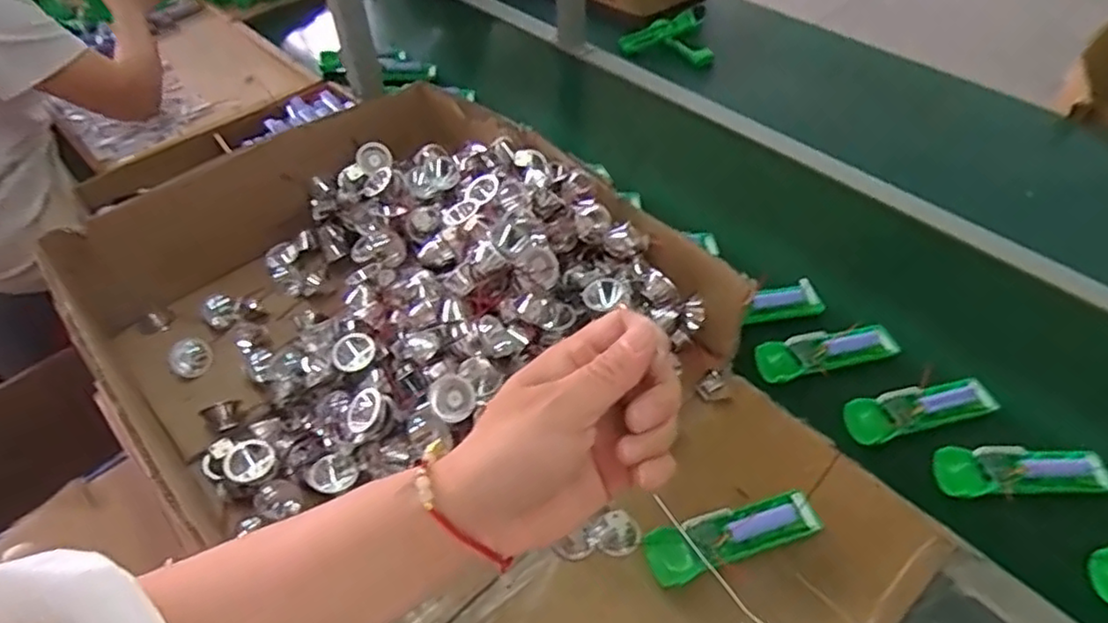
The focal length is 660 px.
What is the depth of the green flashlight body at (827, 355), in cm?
78.6
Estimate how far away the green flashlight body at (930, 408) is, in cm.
72.6
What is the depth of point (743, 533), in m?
0.627
